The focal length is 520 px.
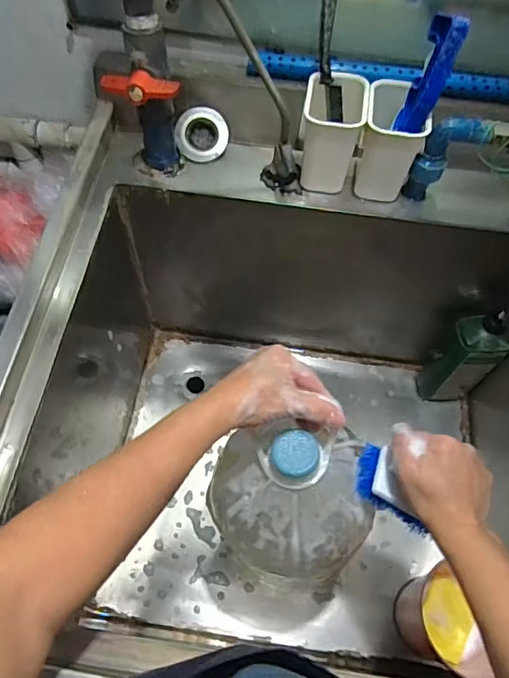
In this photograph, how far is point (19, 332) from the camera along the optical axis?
0.53m

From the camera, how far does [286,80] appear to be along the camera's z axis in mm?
680

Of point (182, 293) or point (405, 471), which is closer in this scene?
point (405, 471)

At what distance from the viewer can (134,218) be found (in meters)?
1.03

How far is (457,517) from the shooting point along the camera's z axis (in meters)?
0.44

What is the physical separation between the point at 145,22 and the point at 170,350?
0.56m

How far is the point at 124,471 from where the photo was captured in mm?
366

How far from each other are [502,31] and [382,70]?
0.471ft

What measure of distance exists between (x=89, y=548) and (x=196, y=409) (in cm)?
13.2

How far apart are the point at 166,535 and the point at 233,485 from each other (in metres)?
0.36

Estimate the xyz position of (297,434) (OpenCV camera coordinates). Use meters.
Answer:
(0.041, 0.091, 0.483)

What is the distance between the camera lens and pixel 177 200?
3.461 ft

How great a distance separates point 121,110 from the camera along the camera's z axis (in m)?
0.72

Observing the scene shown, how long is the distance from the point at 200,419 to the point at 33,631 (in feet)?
0.60

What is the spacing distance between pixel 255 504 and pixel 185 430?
6.08 inches

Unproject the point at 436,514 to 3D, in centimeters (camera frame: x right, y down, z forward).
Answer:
(15.7, 15.2, 44.1)

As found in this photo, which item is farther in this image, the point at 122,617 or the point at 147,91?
the point at 122,617

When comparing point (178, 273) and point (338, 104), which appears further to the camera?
point (178, 273)

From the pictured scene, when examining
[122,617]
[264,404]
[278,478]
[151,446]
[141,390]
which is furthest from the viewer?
[141,390]

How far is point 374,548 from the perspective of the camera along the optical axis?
83.6 centimetres

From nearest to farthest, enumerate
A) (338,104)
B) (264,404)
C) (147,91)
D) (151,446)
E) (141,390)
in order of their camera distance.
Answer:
1. (151,446)
2. (264,404)
3. (147,91)
4. (338,104)
5. (141,390)

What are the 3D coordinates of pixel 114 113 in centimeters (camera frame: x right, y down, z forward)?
(-19.3, -30.8, 71.5)

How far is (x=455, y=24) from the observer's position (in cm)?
52.6
